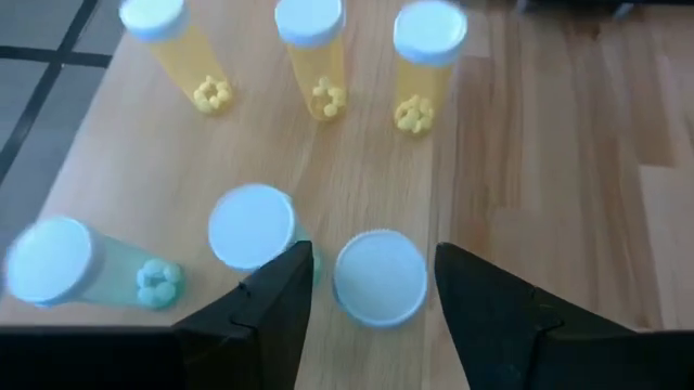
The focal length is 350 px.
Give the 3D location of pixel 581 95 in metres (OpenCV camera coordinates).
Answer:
(0.227, -0.100, 0.340)

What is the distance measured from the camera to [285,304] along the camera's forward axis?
0.233 feet

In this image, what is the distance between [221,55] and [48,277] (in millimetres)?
146

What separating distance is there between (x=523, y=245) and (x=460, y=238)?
5.2 centimetres

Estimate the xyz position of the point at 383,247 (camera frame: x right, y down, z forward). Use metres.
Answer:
(0.010, 0.014, 0.102)

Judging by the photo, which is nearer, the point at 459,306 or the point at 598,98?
the point at 459,306

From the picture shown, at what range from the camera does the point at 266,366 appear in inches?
2.37

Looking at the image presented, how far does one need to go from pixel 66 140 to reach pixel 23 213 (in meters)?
0.32

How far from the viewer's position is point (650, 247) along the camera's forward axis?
0.939 ft

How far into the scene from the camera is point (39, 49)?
1.56 m

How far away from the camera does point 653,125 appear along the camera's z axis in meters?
0.32

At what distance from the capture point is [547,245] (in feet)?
0.96

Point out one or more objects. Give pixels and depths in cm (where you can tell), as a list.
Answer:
- teal bottle [378,275]
- shelf [141,152]: 18.2 cm
- yellow bottles [312,54]: 13.8 cm

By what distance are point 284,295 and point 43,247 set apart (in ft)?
0.28

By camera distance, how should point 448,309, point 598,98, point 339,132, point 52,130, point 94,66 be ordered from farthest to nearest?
1. point 94,66
2. point 52,130
3. point 598,98
4. point 339,132
5. point 448,309

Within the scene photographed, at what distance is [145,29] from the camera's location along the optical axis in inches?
5.33

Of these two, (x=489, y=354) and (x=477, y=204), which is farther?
(x=477, y=204)

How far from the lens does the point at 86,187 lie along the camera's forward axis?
177 mm
